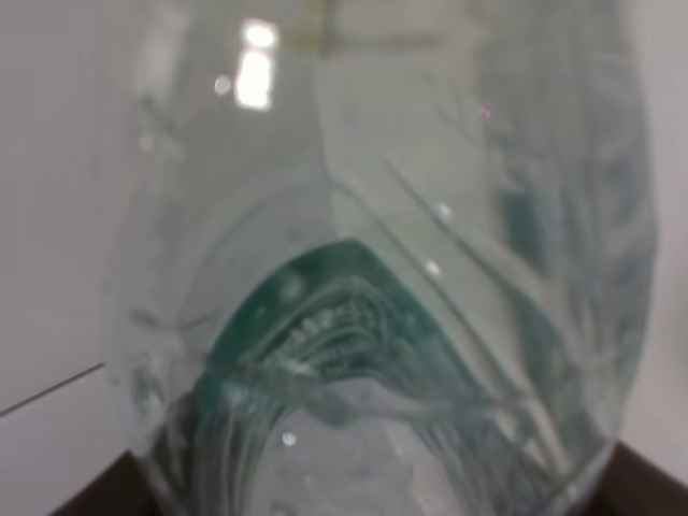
Quick one: depth of point (662, 317), in cm? Return JSON.
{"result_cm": 29.5}

Is distance camera to point (685, 262) smaller than 60 centimetres? Return JSON.
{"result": true}

Depth-wise, point (667, 259) or point (70, 458): which comes first? Return JSON.
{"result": "point (667, 259)"}

Tell which is farther away: point (633, 395) or point (685, 323). Return JSON.
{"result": "point (633, 395)"}

Does point (685, 345) lie beyond 50 centimetres of the camera? Return JSON.
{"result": false}

